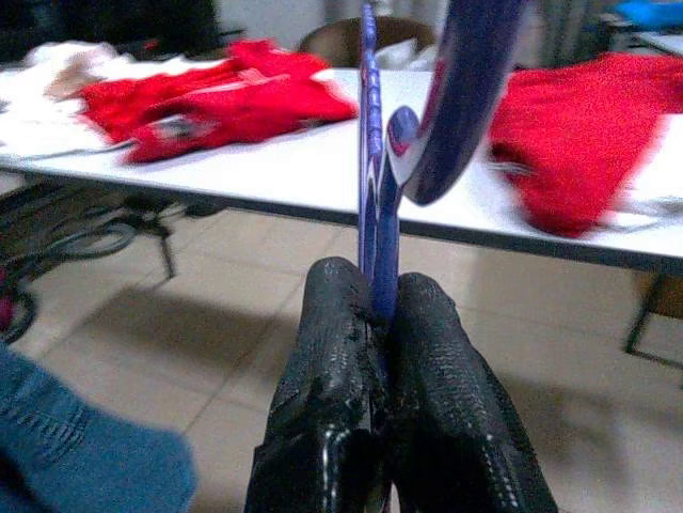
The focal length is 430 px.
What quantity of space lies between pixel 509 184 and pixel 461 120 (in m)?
0.399

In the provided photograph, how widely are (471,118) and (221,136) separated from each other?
0.512m

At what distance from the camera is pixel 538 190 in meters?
0.343

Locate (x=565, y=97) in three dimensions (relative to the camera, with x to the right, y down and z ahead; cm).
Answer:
(24.3, -16.8, 46.0)

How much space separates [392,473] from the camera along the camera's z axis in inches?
2.38

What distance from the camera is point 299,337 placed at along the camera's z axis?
0.072m

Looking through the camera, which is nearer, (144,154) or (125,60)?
(144,154)

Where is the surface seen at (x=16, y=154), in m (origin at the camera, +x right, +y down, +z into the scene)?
(-0.384, -0.120, 0.517)

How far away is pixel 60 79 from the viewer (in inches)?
29.81

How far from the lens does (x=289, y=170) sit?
1.530ft

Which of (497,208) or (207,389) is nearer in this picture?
(497,208)

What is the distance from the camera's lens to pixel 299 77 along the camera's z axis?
2.156 ft

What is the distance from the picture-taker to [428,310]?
7.6cm

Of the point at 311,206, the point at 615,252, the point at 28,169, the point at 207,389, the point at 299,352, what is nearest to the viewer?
the point at 299,352

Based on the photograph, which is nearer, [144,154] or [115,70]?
[144,154]

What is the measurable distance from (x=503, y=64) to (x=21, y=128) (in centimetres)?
65.3

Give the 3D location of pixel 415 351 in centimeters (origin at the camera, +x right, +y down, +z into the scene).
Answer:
(1.2, 1.5, 6.7)

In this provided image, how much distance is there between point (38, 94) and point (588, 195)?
2.793 ft

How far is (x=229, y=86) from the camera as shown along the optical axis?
540mm

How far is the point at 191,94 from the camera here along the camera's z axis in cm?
52.5

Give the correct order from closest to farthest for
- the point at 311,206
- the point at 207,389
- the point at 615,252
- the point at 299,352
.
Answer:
the point at 299,352 → the point at 615,252 → the point at 311,206 → the point at 207,389

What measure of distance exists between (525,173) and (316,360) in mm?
359

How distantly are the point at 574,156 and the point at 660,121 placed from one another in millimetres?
117
